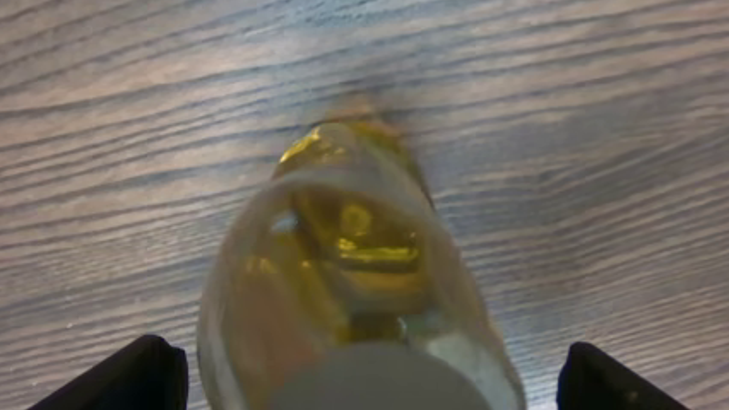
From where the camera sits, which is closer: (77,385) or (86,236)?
(77,385)

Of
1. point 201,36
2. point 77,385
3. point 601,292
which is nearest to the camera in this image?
point 77,385

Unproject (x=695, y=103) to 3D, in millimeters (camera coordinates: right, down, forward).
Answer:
(119, -37, 195)

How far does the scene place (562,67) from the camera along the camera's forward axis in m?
0.192

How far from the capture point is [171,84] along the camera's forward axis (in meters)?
0.192

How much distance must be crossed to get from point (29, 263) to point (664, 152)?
23.6 centimetres

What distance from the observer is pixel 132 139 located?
19.7 cm

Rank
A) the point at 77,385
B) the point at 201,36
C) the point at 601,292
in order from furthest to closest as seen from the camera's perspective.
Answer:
the point at 601,292 > the point at 201,36 > the point at 77,385

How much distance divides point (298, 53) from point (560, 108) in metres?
0.094

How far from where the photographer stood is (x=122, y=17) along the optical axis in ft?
0.614

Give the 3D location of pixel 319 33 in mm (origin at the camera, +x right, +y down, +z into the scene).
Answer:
(-16, -59, 189)

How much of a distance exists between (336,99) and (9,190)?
12.3 cm

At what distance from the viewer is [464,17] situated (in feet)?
0.617

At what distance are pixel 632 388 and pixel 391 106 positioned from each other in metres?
0.136

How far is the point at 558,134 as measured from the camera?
0.648 feet

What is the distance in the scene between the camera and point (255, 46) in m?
0.190

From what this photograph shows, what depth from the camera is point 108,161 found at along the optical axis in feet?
0.650

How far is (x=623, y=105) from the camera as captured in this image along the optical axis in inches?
7.69

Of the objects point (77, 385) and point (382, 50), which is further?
point (382, 50)

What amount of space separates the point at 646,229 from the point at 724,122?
48mm

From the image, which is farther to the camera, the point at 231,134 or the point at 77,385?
the point at 231,134

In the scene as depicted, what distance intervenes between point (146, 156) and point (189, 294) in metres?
0.054

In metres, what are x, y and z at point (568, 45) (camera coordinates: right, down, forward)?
(0.072, -0.056, 0.190)
